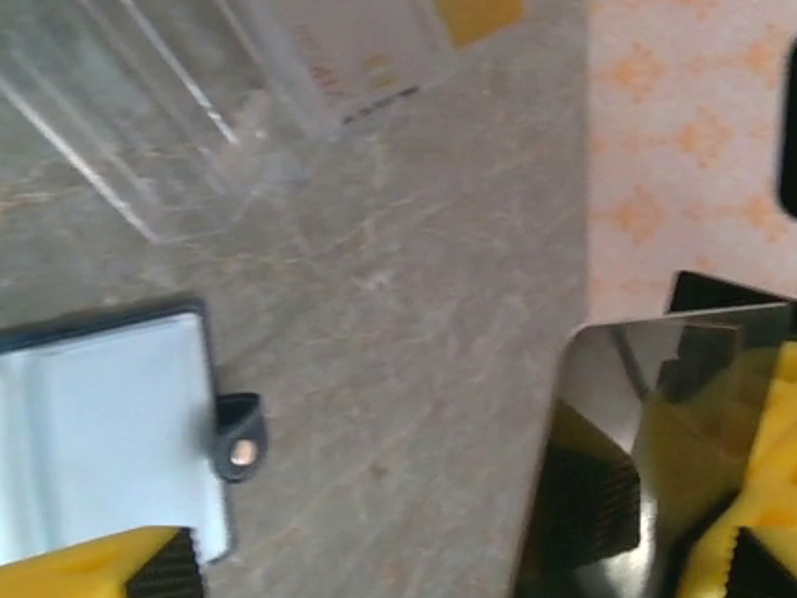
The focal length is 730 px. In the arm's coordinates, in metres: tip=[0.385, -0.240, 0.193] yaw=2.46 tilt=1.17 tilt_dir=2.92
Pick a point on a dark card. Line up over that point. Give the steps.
Dark card: pixel (611, 559)
Spot straight below the gripper: (462, 559)
Gap right in the image ≈ 0.004 m
Gap up in the image ≈ 0.001 m
Image right, in the arm's axes = (cos(yaw), sin(yaw)) = (cos(2.46), sin(2.46)) = (-0.777, 0.630)
Image up, in the arm's axes = (-sin(yaw), cos(yaw)) = (-0.630, -0.777)
Move = gap right · image right + gap up · image up = 0.004 · (-0.777, 0.630) + 0.001 · (-0.630, -0.777) = (-0.004, 0.002) m
Target = tip + move = (0.385, -0.240) + (-0.004, 0.002) = (0.381, -0.238) m
Distance to move = √((-0.004)² + 0.002²) = 0.004 m
Already lined up (within 0.02 m)? 0.004 < 0.02, so yes
